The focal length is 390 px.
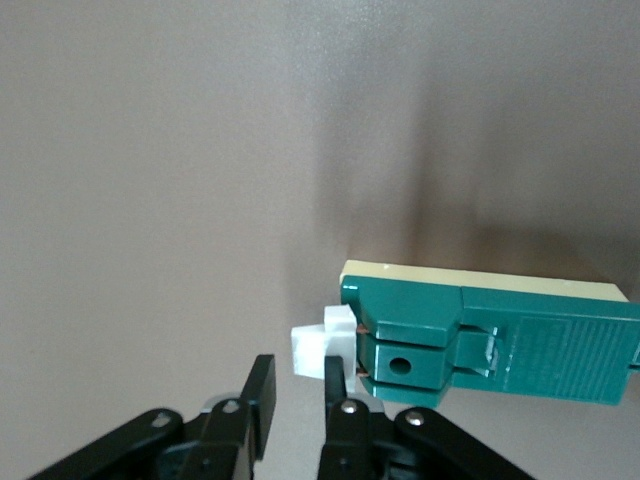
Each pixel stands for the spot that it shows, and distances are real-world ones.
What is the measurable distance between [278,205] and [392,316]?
77 mm

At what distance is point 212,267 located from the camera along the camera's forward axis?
21.0 centimetres

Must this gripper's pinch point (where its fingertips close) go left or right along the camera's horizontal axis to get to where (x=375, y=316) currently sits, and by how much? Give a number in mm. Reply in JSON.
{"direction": "right", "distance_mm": 31}

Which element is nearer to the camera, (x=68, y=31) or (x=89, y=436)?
(x=68, y=31)

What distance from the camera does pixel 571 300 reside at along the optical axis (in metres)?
0.152

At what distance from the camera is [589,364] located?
0.492 ft

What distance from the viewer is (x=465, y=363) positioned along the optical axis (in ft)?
0.523

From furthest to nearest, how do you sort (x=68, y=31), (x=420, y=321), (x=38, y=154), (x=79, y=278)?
(x=79, y=278) > (x=38, y=154) > (x=68, y=31) > (x=420, y=321)

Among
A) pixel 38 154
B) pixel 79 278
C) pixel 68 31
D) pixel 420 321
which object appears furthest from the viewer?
pixel 79 278

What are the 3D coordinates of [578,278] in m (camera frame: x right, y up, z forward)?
(0.111, -0.016, 0.167)

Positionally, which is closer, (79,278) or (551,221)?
(551,221)

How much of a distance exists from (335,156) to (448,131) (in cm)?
4.8

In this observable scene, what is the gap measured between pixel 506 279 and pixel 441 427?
0.086 m

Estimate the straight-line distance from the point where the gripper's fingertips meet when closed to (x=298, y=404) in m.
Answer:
0.081

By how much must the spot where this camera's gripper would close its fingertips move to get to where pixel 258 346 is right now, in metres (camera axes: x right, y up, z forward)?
(-0.026, -0.001, 0.060)

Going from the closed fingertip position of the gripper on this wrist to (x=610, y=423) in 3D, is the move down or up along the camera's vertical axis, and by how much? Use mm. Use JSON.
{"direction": "down", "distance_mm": 30}

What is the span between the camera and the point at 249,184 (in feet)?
0.609

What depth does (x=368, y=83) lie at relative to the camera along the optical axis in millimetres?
156

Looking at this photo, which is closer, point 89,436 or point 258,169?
point 258,169

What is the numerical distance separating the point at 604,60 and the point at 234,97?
0.143 m

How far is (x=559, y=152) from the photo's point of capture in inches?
5.89

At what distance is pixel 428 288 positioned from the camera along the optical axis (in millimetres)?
163

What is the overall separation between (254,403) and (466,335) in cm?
8.6

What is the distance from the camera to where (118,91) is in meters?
0.183

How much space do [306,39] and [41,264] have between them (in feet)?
0.700

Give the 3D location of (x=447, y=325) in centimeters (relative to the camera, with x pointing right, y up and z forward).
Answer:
(4.6, -3.1, 14.2)

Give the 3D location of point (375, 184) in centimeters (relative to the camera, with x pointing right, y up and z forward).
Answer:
(2.3, 2.5, 17.2)
